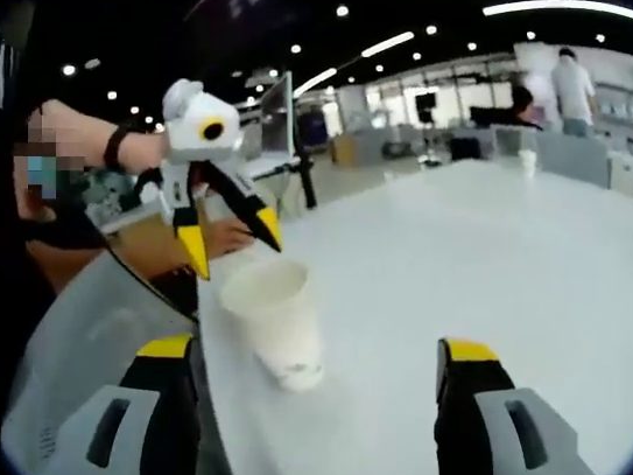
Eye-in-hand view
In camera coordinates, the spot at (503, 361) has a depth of 0.17 meters.
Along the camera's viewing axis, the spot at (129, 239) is 1.60 meters out.
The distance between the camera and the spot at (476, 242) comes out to 0.37 meters.
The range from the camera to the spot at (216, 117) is 0.21 meters.
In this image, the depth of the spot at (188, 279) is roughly 0.47 meters.
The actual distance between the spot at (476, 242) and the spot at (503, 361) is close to 0.25 meters.
